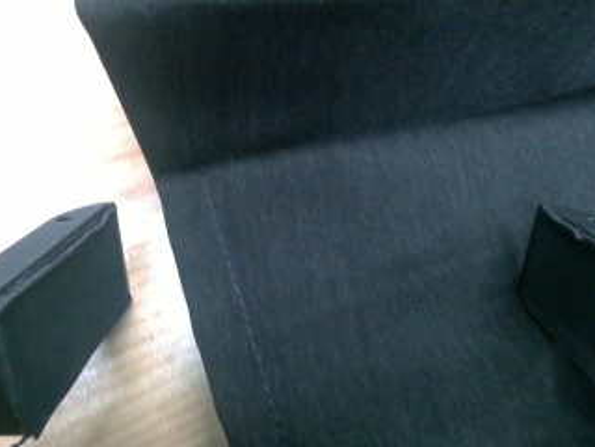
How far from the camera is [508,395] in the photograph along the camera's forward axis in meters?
0.083

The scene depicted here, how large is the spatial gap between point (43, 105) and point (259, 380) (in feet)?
0.311

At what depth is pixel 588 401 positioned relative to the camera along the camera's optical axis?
0.083 m

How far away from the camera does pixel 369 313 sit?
8.6cm

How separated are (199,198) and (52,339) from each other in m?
0.041

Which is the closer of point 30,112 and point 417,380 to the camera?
point 417,380

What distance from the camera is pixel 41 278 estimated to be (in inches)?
2.43

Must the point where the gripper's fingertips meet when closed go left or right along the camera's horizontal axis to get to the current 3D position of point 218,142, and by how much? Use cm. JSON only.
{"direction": "left", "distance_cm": 2.8}

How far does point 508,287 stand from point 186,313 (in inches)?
2.87

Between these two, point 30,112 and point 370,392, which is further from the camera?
point 30,112

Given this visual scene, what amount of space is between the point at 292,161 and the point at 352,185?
0.015 meters

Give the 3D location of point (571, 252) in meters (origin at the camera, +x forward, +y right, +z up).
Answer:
(0.075, 0.052, -0.005)

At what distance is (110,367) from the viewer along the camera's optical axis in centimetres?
9.0

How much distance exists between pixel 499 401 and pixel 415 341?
0.020 metres

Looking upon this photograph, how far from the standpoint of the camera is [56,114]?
11.0 cm

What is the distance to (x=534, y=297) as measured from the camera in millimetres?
85

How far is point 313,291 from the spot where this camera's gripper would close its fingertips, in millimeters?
28

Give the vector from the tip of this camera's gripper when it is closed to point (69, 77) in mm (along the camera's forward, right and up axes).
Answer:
(2, -75, 48)

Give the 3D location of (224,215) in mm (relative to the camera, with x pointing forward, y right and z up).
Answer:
(92, -17, 2)

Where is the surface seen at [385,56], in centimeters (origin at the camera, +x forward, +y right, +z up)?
(8.5, 1.9, 3.5)

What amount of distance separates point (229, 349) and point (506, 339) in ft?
0.194

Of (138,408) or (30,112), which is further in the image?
(30,112)

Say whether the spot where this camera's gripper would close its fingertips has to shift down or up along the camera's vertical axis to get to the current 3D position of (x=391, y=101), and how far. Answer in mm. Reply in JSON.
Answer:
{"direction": "up", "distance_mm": 35}

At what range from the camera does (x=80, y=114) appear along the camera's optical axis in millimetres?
111

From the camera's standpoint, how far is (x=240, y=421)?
0.256 feet
